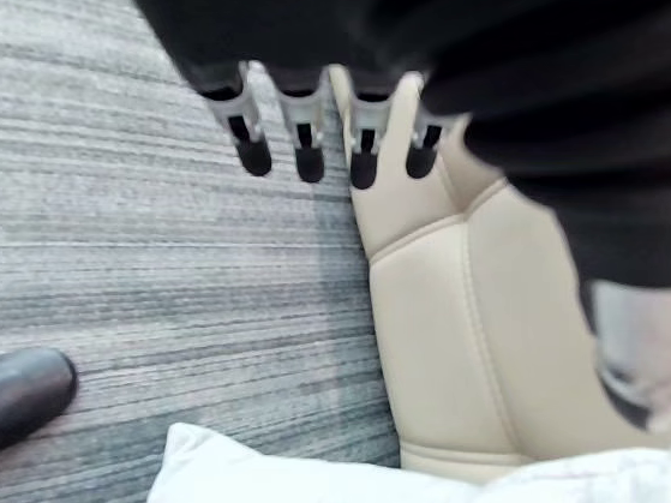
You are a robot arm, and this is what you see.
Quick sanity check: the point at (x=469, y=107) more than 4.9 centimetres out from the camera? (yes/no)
Yes.
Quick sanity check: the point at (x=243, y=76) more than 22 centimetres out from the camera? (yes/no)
No.
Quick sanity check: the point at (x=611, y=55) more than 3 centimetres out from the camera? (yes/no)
Yes.
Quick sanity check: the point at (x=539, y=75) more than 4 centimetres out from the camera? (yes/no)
Yes.
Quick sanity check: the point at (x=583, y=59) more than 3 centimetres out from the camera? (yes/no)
Yes.
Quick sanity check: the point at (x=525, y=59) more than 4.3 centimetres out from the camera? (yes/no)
Yes.
